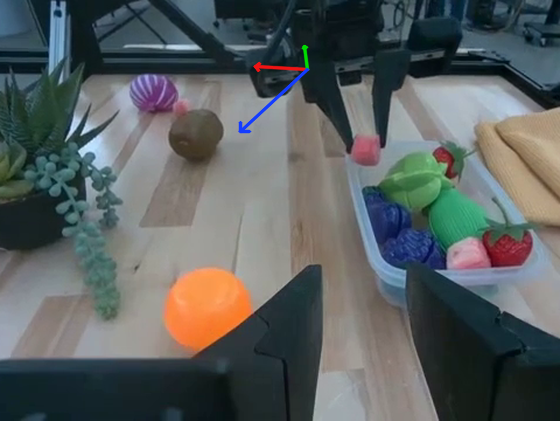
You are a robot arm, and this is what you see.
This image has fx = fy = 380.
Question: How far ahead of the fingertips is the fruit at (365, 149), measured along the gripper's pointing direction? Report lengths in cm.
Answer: It's 21.8 cm.

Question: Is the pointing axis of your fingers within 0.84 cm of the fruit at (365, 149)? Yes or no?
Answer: No.

